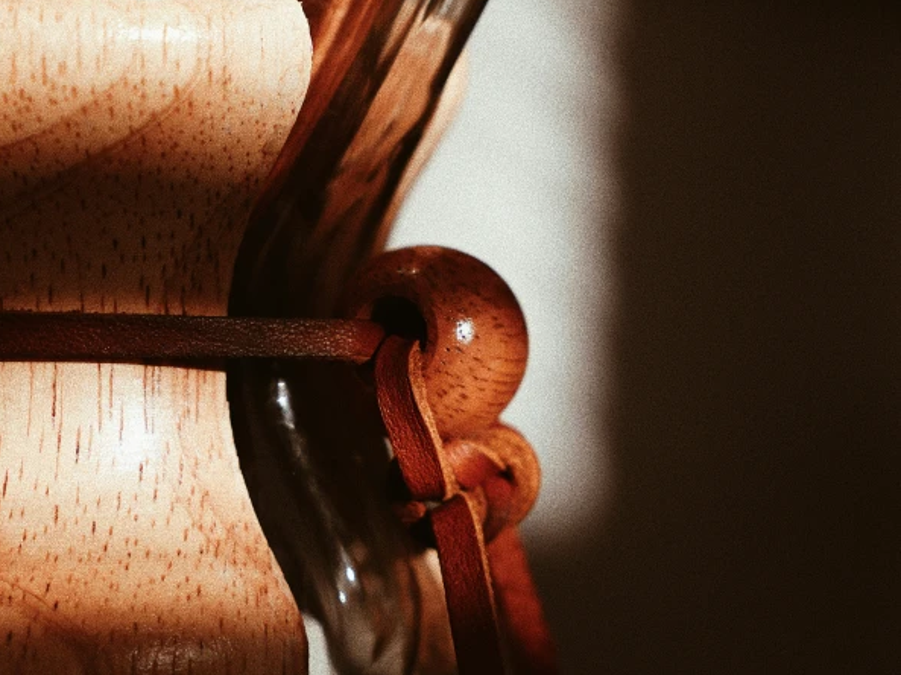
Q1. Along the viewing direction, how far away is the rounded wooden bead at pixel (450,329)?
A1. 7.1 inches.

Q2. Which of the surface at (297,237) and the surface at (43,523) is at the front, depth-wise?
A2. The surface at (43,523).

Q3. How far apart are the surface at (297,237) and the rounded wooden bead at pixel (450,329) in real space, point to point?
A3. 0.8 inches.

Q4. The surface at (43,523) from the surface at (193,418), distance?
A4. 0.7 inches.

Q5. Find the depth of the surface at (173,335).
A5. 6.3 inches.

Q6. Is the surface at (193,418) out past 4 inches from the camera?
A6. Yes.

